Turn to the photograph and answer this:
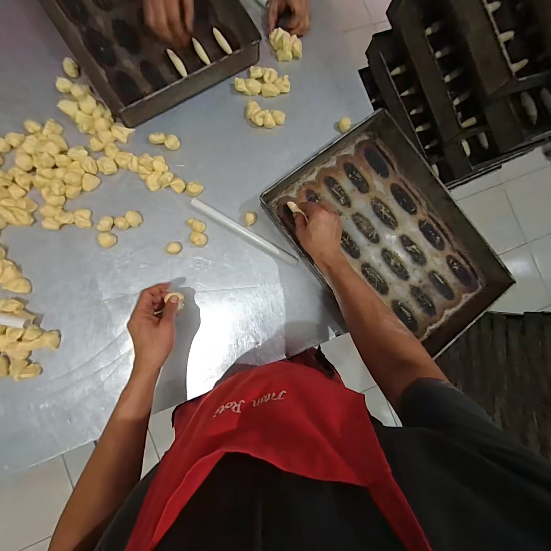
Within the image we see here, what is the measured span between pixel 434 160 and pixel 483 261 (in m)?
0.337

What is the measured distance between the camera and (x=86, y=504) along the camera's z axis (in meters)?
0.351

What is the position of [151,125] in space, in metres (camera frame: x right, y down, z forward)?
(-0.285, -0.344, 0.618)

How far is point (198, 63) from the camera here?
0.635m

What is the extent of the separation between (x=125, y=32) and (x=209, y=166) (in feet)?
1.169

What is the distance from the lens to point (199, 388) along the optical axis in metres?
0.579

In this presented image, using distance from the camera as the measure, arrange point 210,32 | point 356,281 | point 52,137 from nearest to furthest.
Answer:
point 356,281, point 52,137, point 210,32

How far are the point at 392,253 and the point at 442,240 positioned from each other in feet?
0.432

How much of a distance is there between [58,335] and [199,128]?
0.553 m

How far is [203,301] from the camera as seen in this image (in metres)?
0.596

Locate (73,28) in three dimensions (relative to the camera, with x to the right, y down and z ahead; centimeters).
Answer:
(-44.9, -55.1, 60.1)

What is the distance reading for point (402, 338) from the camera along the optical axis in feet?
1.380

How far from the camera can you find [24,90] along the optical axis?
1.947 ft

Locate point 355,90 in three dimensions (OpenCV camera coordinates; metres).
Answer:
(0.196, -0.455, 0.664)

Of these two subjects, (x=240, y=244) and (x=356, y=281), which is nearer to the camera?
(x=356, y=281)

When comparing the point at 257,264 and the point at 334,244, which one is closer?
the point at 334,244

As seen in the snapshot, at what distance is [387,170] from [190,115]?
0.491 m

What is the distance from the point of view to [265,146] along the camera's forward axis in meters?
0.678

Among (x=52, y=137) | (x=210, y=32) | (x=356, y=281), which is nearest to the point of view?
(x=356, y=281)

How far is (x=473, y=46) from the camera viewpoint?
0.525m

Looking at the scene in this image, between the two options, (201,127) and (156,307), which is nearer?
(156,307)

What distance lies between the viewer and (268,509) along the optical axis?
199 mm

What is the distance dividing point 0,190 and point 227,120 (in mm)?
493
